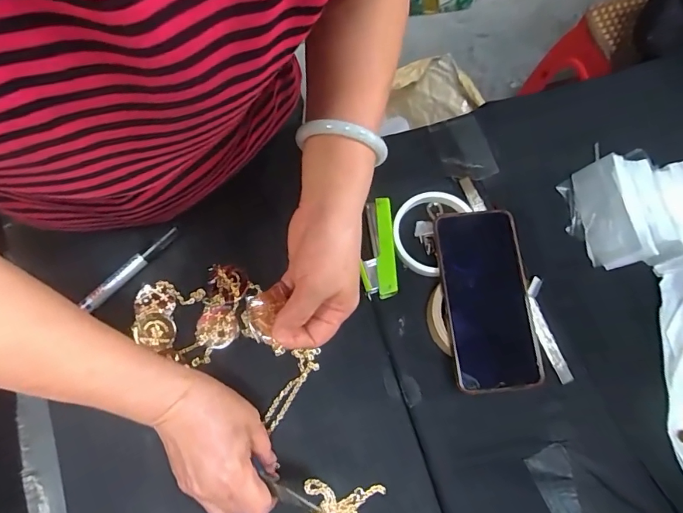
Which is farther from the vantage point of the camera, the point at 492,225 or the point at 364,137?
the point at 492,225

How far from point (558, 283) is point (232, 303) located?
330 mm

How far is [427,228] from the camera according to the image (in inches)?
18.37

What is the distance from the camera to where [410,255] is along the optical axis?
0.448 m

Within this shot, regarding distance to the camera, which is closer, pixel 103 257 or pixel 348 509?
pixel 348 509

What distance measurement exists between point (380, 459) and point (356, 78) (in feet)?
1.089

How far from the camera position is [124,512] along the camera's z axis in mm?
411

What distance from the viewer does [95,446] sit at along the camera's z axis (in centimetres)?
42.2

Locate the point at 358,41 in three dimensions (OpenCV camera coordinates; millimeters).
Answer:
(13, -165, 342)

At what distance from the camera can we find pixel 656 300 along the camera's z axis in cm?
44.4

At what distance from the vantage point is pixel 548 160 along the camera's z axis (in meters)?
0.526

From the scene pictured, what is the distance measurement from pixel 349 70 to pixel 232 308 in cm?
25.1

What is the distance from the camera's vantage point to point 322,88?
1.165ft

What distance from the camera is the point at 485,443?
0.408m

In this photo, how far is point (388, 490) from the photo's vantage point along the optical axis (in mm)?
403

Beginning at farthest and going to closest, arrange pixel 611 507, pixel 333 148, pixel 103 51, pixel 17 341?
1. pixel 611 507
2. pixel 333 148
3. pixel 17 341
4. pixel 103 51

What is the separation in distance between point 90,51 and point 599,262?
46.2 centimetres

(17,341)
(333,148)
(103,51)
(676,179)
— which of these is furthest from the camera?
(676,179)

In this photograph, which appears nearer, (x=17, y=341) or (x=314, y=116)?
(x=17, y=341)

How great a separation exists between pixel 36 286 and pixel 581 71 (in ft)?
3.575

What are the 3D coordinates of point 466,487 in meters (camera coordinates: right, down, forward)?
(0.113, 0.208, 0.402)

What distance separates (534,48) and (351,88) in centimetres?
150.8

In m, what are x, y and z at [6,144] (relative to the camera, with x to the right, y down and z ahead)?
(-0.168, -0.056, 0.223)
